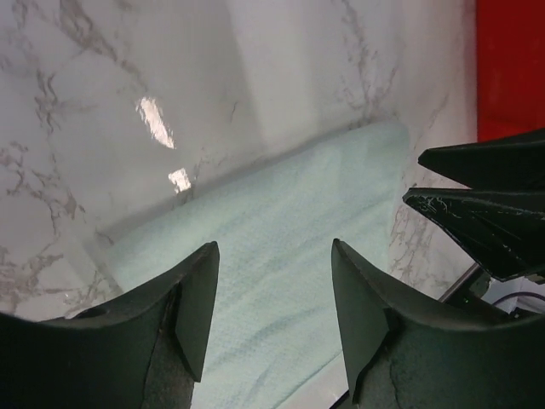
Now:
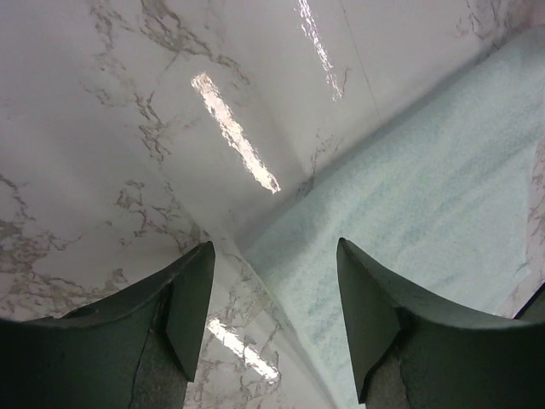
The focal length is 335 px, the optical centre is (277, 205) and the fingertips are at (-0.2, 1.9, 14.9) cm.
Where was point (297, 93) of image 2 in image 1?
[189, 109]
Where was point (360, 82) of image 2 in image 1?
[247, 116]
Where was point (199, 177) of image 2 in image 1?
[85, 156]
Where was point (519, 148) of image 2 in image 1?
[372, 204]
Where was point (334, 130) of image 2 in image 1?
[219, 149]
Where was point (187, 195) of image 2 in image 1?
[69, 169]
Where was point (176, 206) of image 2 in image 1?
[57, 176]
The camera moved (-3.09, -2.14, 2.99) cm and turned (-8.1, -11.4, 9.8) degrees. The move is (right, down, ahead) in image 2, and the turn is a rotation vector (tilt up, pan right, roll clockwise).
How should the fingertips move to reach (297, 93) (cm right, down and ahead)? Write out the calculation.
Same point in image 1: (189, 109)
Lens distortion: small
With the camera's turn undone = (189, 109) rotated by (8.1, 11.4, -9.8) degrees = (236, 71)
Shift in x = 236 − 297 = -61 px
Pixels from centre = 236 − 277 = -41 px
Depth = (focal length × move right − pixels from centre × move ahead) ÷ shift = (335 × (-3.09) − (-41) × 2.99) ÷ (-61) = (-1035.15 − (-122.59)) ÷ (-61) = -912.56 ÷ (-61) = 15.0 cm
Right of the camera = (x − centre x) × depth ÷ focal length = (297 − 277) × 15.0 ÷ 335 = 0.9 cm
Down from the camera = (y − centre y) × depth ÷ focal length = (93 − 205) × 15.0 ÷ 335 = -5.0 cm
Offset = (right, down, depth) − fingertips = (0.9, -5.0, 15.0) − (-0.2, 1.9, 14.9) = (1.1, -6.9, 0.1) cm
If I closed now, would that point be between the fingertips? no
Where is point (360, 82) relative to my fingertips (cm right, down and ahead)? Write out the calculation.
Same point in image 1: (247, 116)
Lens distortion: small
With the camera's turn undone = (247, 116) rotated by (8.1, 11.4, -9.8) degrees = (294, 64)
Shift in x = 294 − 360 = -66 px
Pixels from centre = 294 − 277 = 17 px
Depth = (focal length × move right − pixels from centre × move ahead) ÷ shift = (335 × (-3.09) − 17 × 2.99) ÷ (-66) = (-1035.15 − 50.83) ÷ (-66) = -1085.98 ÷ (-66) = 16.5 cm
Right of the camera = (x − centre x) × depth ÷ focal length = (360 − 277) × 16.5 ÷ 335 = 4.1 cm
Down from the camera = (y − centre y) × depth ÷ focal length = (82 − 205) × 16.5 ÷ 335 = -6.1 cm
Offset = (right, down, depth) − fingertips = (4.1, -6.1, 16.5) − (-0.2, 1.9, 14.9) = (4.3, -8.0, 1.6) cm
If I closed now, would that point be between the fingertips? no
